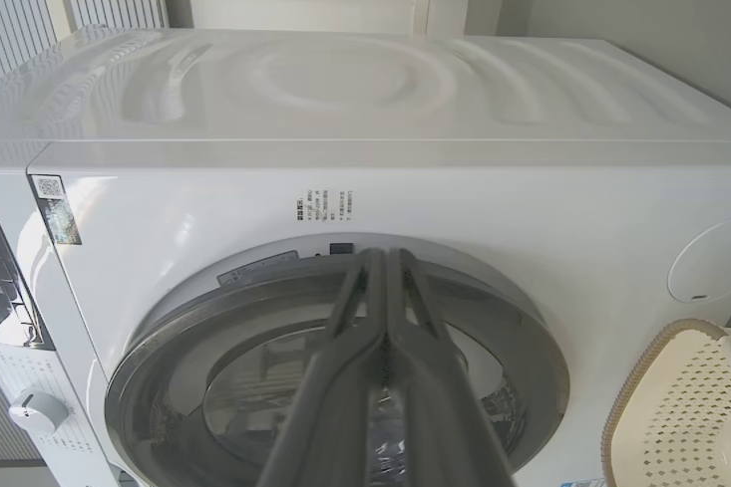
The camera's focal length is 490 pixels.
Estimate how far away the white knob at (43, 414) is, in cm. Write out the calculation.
Real size ≈ 5.3 cm
Edge pixels: (14, 400), (60, 423)
Size in pixels = √((60 − 14)² + (423 − 400)²) = 51 px
Distance = focal length × real size / size in pixels = 490 × 5.3 / 51 = 50.9 cm
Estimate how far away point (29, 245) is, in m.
0.417
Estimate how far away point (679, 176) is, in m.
0.433
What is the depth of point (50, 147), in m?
0.407
